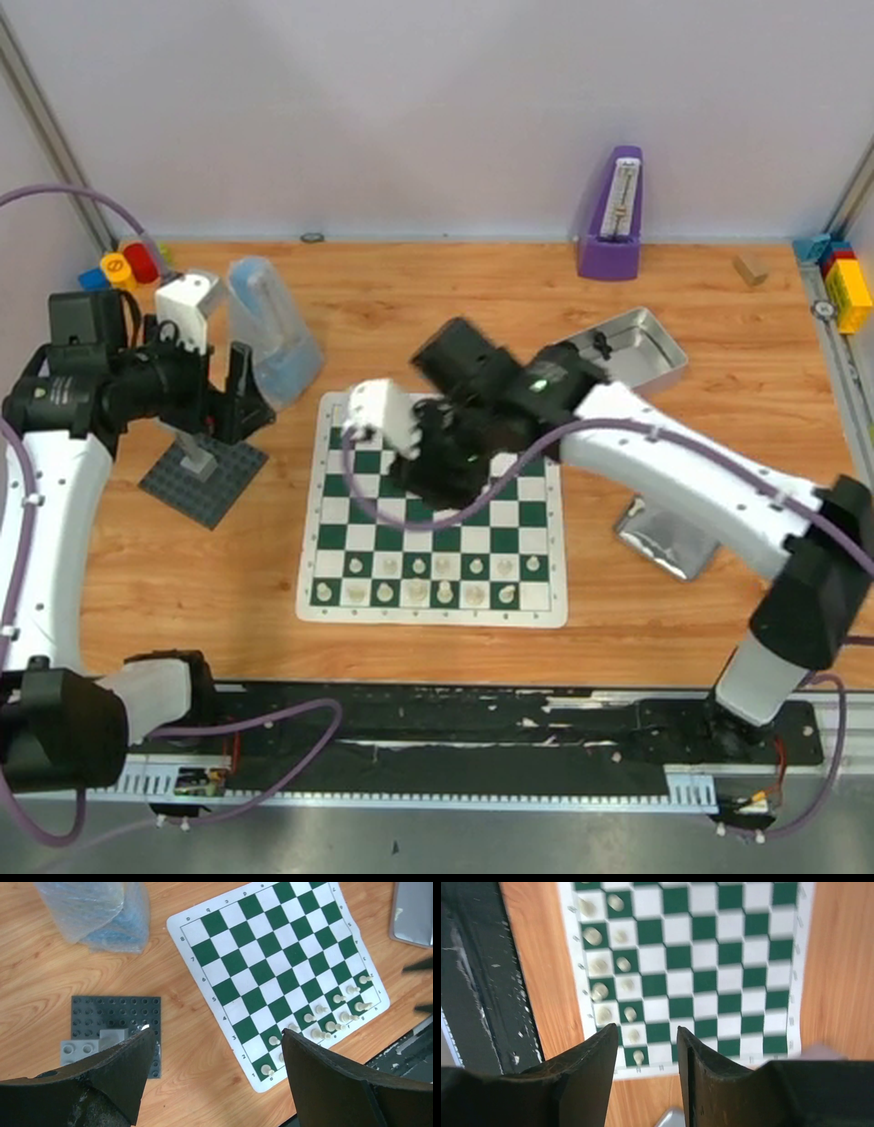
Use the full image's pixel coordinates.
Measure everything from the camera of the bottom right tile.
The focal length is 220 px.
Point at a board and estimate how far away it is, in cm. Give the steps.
Pixel: (707, 958)
Edge pixels: (575, 980), (802, 980)
Size in the image = 802 − 575 = 227 px
Physical size ≈ 33.5 cm
Depth = focal length × physical size ÷ size in the image = 220 × 33.5 ÷ 227 = 32.5 cm
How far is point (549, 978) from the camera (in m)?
0.31
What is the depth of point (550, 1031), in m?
0.33
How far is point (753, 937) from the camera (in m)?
0.30
